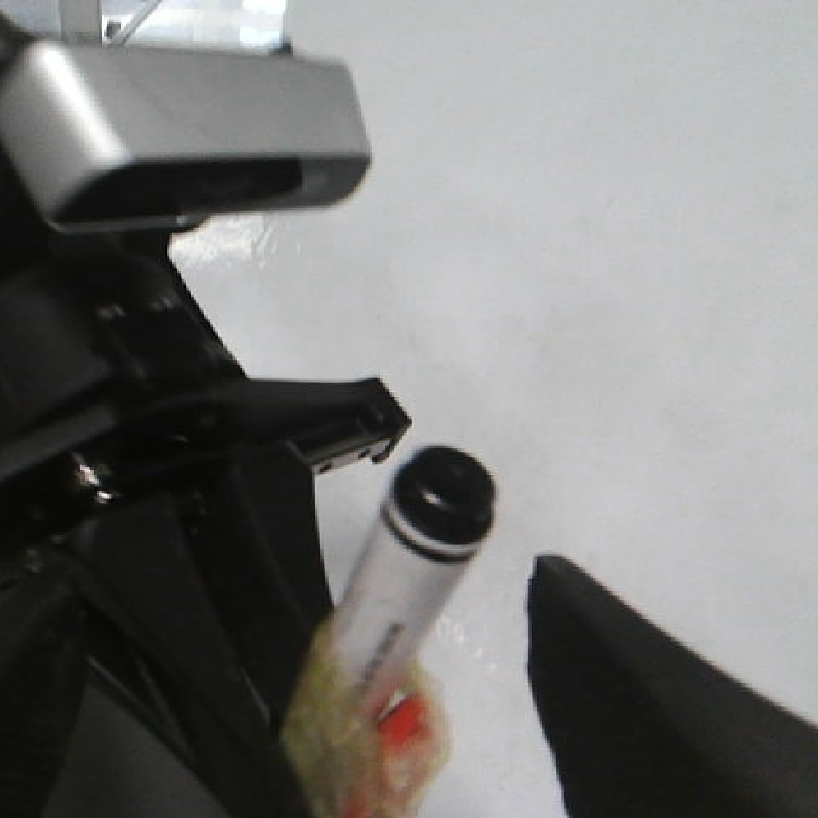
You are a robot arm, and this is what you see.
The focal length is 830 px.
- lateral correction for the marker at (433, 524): right
